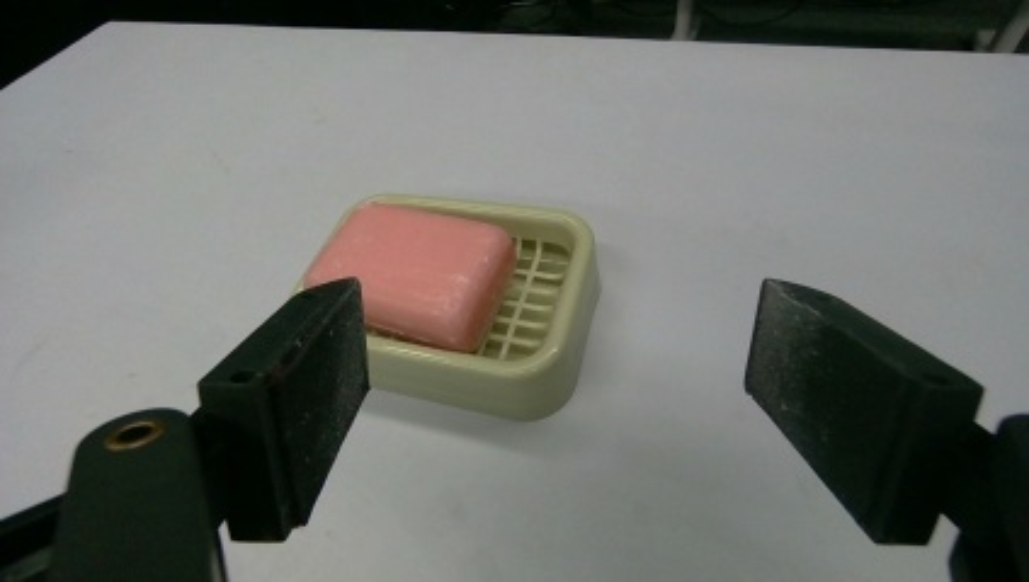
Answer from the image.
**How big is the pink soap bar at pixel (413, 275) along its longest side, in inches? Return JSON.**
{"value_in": 3.0}

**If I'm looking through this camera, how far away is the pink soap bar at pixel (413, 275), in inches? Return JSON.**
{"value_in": 8.0}

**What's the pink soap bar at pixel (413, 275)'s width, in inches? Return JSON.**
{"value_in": 2.1}

